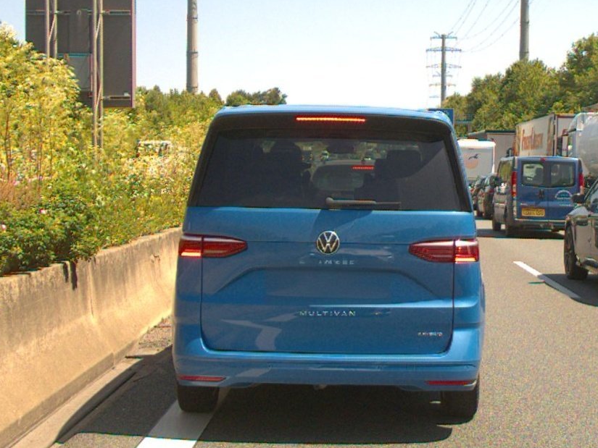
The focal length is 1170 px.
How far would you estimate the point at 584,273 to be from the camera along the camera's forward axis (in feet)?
56.0

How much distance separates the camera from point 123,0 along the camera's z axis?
1361 cm

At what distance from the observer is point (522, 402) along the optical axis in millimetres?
7715

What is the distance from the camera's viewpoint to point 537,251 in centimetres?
2304

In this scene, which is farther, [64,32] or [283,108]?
[64,32]

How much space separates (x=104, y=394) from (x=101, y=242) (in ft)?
5.16

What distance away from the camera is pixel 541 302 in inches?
540

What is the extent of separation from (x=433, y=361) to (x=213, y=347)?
124 cm

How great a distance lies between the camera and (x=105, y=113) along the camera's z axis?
554 inches

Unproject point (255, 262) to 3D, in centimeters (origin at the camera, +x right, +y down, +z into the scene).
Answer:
(-24, 21, 665)

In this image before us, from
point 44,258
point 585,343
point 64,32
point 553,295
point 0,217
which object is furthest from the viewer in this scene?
point 553,295

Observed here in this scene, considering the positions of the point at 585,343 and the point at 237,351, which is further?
the point at 585,343

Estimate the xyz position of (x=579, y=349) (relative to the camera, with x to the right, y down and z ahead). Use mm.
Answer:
(2435, 1048, 10078)

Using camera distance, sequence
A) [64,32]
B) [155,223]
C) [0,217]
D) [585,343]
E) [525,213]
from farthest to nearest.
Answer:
[525,213] > [64,32] > [155,223] > [585,343] > [0,217]

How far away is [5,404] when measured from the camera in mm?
6892

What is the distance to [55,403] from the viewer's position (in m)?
7.66

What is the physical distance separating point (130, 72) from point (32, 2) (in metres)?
1.35

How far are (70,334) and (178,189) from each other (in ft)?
19.6

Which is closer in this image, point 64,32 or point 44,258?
point 44,258

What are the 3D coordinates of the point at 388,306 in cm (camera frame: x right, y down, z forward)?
(51, 45, 666)

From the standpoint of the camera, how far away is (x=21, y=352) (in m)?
7.53

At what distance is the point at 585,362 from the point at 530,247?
14781 mm

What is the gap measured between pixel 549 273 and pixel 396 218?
11699mm
